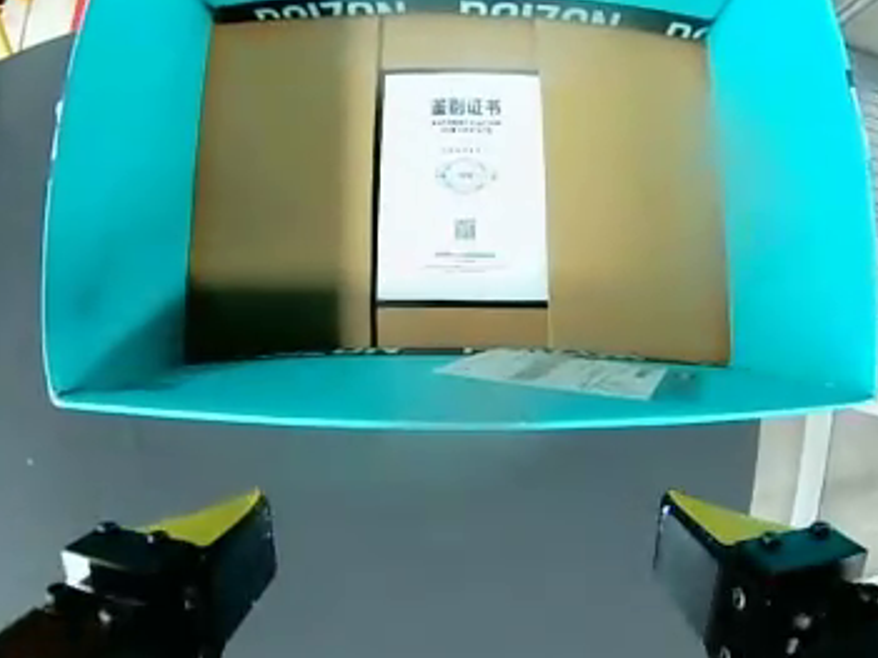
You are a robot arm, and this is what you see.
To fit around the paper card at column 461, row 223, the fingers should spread 11 cm.
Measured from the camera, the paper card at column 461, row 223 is 35 cm away.
